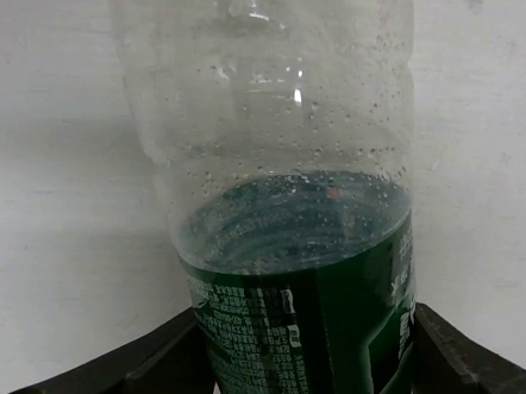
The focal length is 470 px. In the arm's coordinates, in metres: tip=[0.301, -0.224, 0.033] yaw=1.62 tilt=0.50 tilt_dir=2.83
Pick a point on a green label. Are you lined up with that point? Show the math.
Green label: at (311, 344)
Spot straight below the gripper: (313, 311)
Error right in the image ≈ -0.006 m
Error up in the image ≈ 0.014 m (measured in the arm's xy plane; from this camera angle, the point appears below the landing spot)
Image right, in the arm's axes = (cos(yaw), sin(yaw)) = (cos(1.62), sin(1.62)) = (-0.049, 0.999)
Image up, in the arm's axes = (-sin(yaw), cos(yaw)) = (-0.999, -0.049)
Move = error right × image right + error up × image up = -0.006 × (-0.049, 0.999) + 0.014 × (-0.999, -0.049) = (-0.014, -0.007) m
Target = tip + move = (0.301, -0.224) + (-0.014, -0.007) = (0.287, -0.231) m
Distance to move = √((-0.014)² + (-0.007)²) = 0.016 m
Lined up (within 0.02 m)? 0.016 < 0.02, so yes
